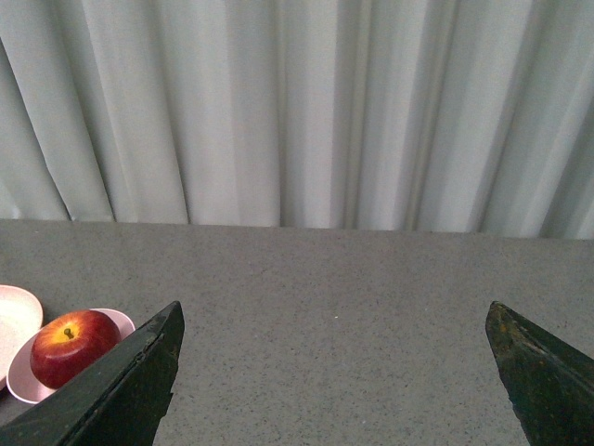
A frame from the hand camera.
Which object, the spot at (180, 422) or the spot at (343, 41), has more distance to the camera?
The spot at (343, 41).

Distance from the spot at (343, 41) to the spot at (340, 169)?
It's about 205 millimetres.

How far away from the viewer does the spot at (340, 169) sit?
The depth is 652 millimetres.

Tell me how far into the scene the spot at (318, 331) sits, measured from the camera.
The camera is 477 millimetres from the spot at (318, 331).

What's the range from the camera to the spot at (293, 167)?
Roughly 660 millimetres from the viewpoint.

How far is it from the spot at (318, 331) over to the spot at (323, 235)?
Around 237 millimetres, point to point.

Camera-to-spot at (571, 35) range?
537 millimetres.

